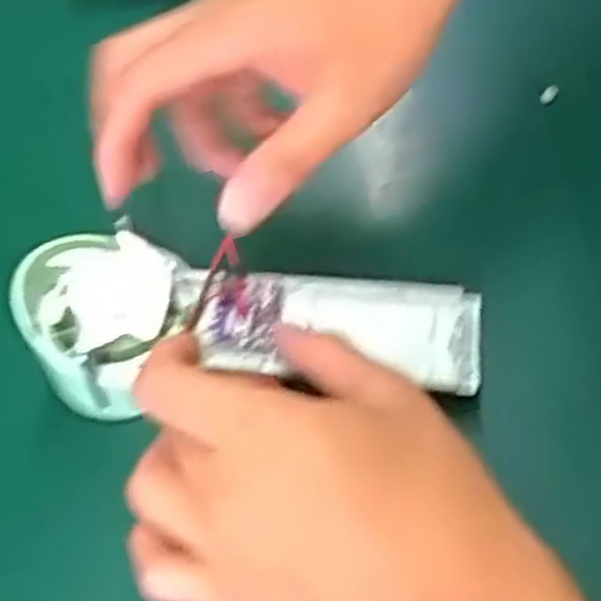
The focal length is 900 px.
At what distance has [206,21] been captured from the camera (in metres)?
0.33

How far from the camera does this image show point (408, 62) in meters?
0.33

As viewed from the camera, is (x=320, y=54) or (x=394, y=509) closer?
(x=394, y=509)

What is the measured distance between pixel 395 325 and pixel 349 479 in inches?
4.10

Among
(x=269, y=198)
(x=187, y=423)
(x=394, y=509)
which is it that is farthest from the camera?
(x=269, y=198)

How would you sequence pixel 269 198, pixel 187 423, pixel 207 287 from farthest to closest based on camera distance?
pixel 207 287 → pixel 269 198 → pixel 187 423

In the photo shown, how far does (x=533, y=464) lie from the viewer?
0.35m

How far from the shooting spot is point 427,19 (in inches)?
12.74

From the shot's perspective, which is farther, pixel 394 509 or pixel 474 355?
pixel 474 355

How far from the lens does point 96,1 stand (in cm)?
52.3

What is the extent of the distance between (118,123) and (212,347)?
0.09 m

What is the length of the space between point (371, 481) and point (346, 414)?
0.02 m

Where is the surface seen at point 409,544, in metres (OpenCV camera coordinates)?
(0.032, 0.072, 0.270)

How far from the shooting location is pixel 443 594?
0.886 feet

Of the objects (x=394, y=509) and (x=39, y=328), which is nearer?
(x=394, y=509)

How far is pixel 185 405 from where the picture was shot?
0.30m

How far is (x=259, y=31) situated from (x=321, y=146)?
4.7cm

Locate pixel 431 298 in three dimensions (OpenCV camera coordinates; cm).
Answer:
(5.3, -0.1, 36.4)

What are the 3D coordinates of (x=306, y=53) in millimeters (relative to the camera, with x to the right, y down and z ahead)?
(2, -89, 322)

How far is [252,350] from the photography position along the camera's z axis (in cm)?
35.5

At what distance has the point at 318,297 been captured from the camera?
36.8 centimetres

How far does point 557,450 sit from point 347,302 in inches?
3.99

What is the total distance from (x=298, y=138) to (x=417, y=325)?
9.1cm
